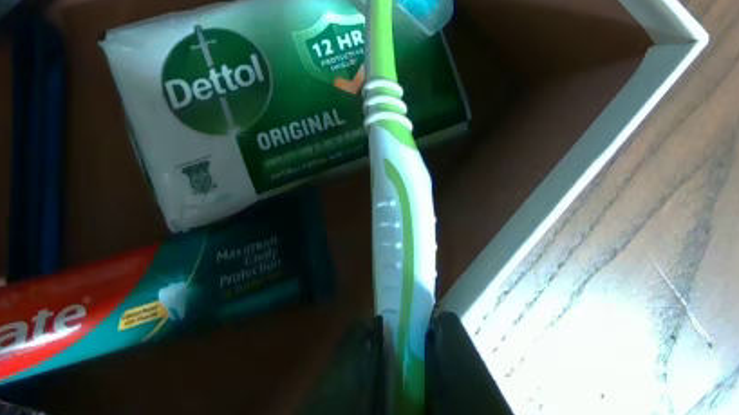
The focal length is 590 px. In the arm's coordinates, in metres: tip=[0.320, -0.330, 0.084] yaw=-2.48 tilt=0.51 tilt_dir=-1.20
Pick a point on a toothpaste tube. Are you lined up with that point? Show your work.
Toothpaste tube: pixel (243, 266)
Where the gripper would land: (344, 257)
Offset right in the picture ≈ -0.028 m
Offset up in the picture ≈ 0.002 m
Picture right, in the arm's axes = (cos(yaw), sin(yaw)) = (cos(-2.48), sin(-2.48)) = (-0.789, -0.614)
Picture up, in the arm's axes = (-sin(yaw), cos(yaw)) = (0.614, -0.789)
Move = offset right × picture right + offset up × picture up = -0.028 × (-0.789, -0.614) + 0.002 × (0.614, -0.789) = (0.023, 0.016) m
Goal = tip + move = (0.320, -0.330) + (0.023, 0.016) = (0.343, -0.314) m
Length of the move = √(0.023² + 0.016²) = 0.028 m
Lined up (within 0.02 m)? 0.028 ≥ 0.02, so no
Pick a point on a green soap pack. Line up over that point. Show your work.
Green soap pack: pixel (237, 73)
Where the gripper would land: (344, 257)
Offset right in the picture ≈ -0.030 m
Offset up in the picture ≈ 0.051 m
Picture right, in the arm's axes = (cos(yaw), sin(yaw)) = (cos(-2.48), sin(-2.48)) = (-0.789, -0.614)
Picture up, in the arm's axes = (-sin(yaw), cos(yaw)) = (0.614, -0.789)
Move = offset right × picture right + offset up × picture up = -0.030 × (-0.789, -0.614) + 0.051 × (0.614, -0.789) = (0.055, -0.022) m
Goal = tip + move = (0.320, -0.330) + (0.055, -0.022) = (0.375, -0.352) m
Length of the move = √(0.055² + (-0.022)²) = 0.059 m
Lined up before moving (within 0.02 m)? 0.059 ≥ 0.02, so no
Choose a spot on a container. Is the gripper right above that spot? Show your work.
Container: pixel (575, 38)
Where the gripper would land: (344, 257)
Offset right in the picture ≈ 0.051 m
Offset up in the picture ≈ 0.059 m
Picture right, in the arm's axes = (cos(yaw), sin(yaw)) = (cos(-2.48), sin(-2.48)) = (-0.789, -0.614)
Picture up, in the arm's axes = (-sin(yaw), cos(yaw)) = (0.614, -0.789)
Move = offset right × picture right + offset up × picture up = 0.051 × (-0.789, -0.614) + 0.059 × (0.614, -0.789) = (-0.004, -0.078) m
Goal = tip + move = (0.320, -0.330) + (-0.004, -0.078) = (0.316, -0.408) m
Length of the move = √((-0.004)² + (-0.078)²) = 0.078 m
Lined up (within 0.02 m)? 0.078 ≥ 0.02, so no
